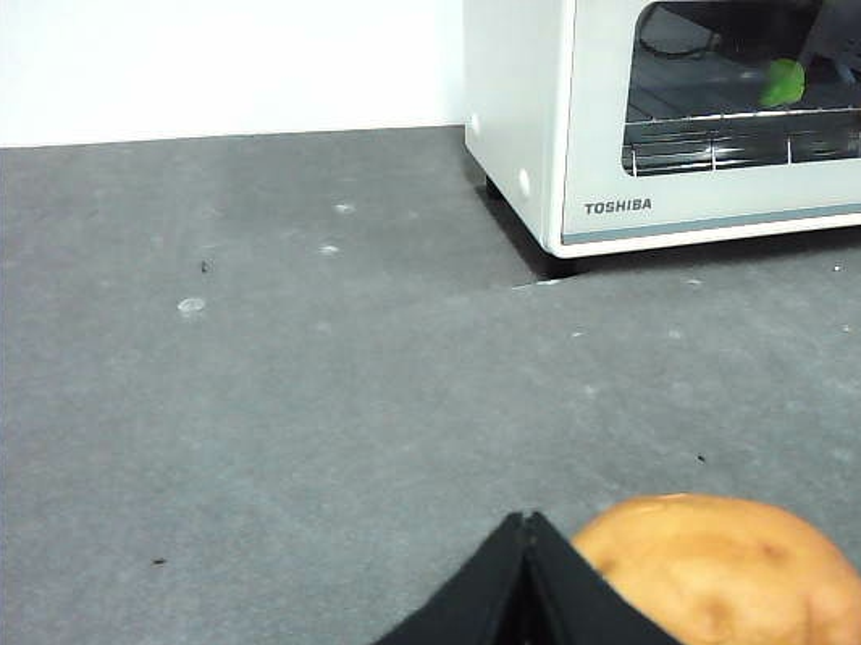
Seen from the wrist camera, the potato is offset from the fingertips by 53 millimetres to the right.
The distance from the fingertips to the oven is 325 millimetres.
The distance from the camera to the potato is 191 millimetres.
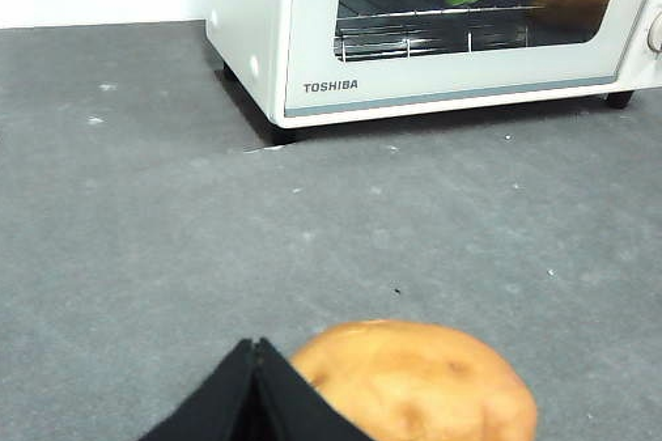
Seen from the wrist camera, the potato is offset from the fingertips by 53 millimetres to the right.
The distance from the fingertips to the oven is 356 millimetres.
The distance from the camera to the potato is 191 millimetres.
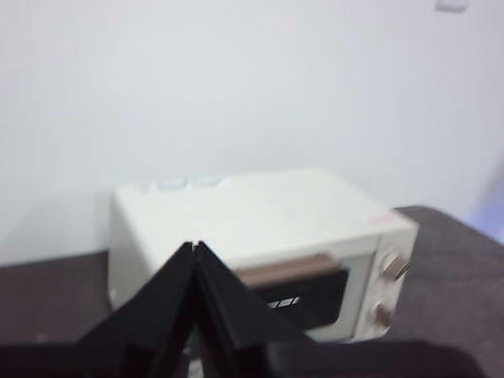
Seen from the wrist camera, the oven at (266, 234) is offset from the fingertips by 87 millimetres to the right.
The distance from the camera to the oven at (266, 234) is 538 millimetres.
